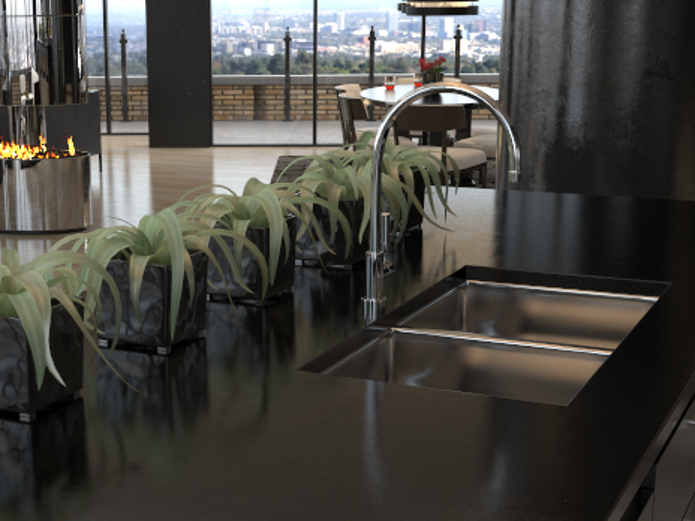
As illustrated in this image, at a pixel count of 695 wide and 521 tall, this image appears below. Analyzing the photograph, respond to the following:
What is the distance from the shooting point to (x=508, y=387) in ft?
7.93

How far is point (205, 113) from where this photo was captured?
13913mm

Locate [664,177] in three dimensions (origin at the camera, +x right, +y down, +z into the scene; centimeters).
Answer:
(111, -29, 489)

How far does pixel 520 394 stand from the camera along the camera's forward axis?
94.9 inches

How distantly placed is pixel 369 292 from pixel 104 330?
53 centimetres

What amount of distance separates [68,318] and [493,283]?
1220mm

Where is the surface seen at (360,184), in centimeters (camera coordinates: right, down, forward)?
(2, -16, 282)

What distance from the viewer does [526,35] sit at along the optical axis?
480 centimetres

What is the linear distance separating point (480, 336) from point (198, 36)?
11730 millimetres

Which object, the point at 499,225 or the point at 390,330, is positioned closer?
the point at 390,330

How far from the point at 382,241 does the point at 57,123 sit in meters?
9.34

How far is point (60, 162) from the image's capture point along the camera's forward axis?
895cm

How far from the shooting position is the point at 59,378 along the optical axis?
1763 millimetres

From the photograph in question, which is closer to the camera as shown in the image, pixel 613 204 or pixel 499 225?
pixel 499 225

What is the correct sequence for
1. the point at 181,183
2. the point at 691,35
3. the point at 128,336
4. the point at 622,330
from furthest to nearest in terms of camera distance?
the point at 181,183 > the point at 691,35 > the point at 622,330 > the point at 128,336

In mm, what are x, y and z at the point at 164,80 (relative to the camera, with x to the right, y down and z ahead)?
(-1927, -1893, 13848)

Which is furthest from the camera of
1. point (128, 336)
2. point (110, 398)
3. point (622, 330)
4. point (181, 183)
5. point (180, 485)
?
point (181, 183)

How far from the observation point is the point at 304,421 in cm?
184

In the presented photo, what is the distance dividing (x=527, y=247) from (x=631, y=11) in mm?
1918

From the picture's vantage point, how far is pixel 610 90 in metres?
4.77

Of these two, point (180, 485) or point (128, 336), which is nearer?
point (180, 485)

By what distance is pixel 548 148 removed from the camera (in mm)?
4831

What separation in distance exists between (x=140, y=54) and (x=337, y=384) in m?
13.5
